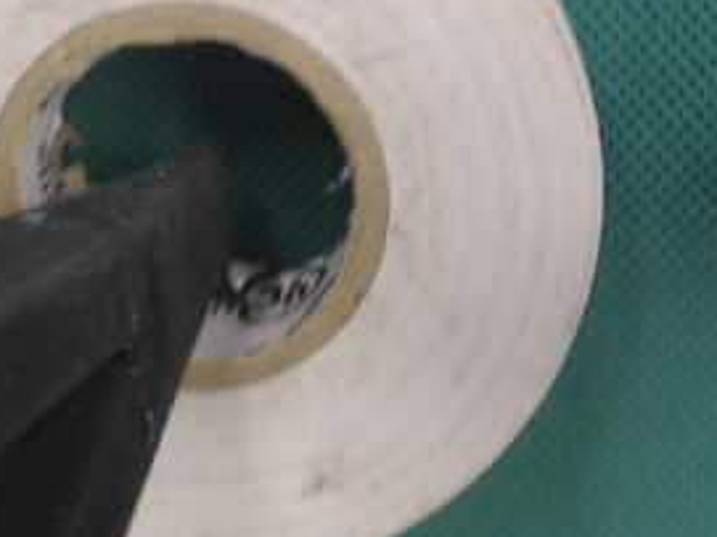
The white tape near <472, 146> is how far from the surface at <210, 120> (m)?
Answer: 0.031 metres.
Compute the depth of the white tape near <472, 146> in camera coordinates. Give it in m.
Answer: 0.152 metres.
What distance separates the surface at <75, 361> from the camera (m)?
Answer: 0.140 metres.
